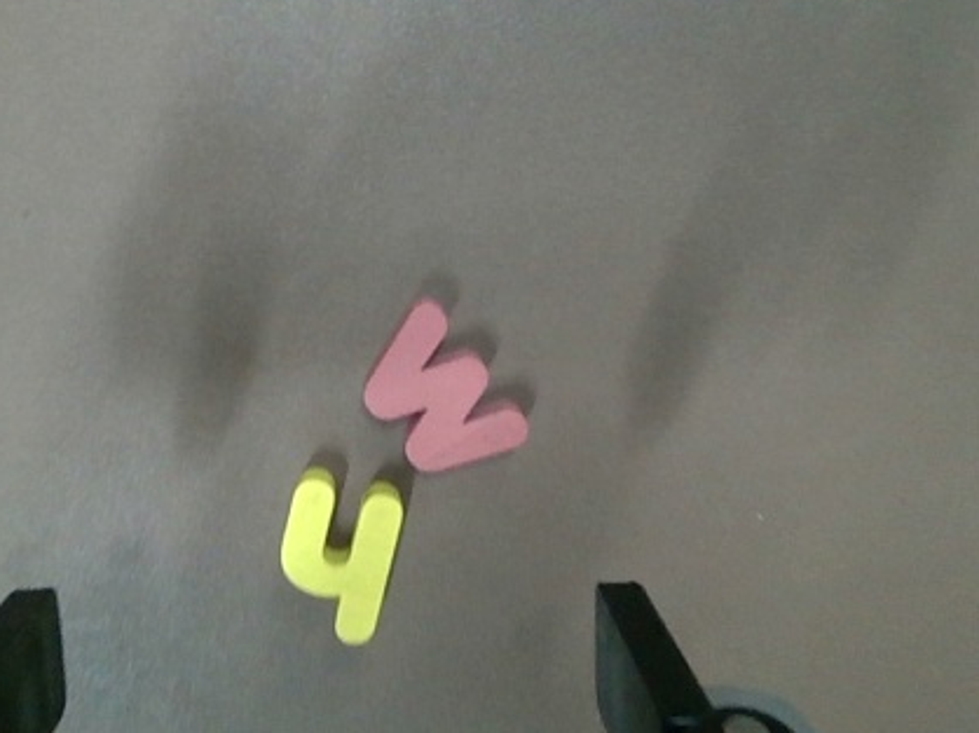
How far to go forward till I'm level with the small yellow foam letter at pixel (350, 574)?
1.0 in
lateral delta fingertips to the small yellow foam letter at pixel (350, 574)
right by 0.1 in
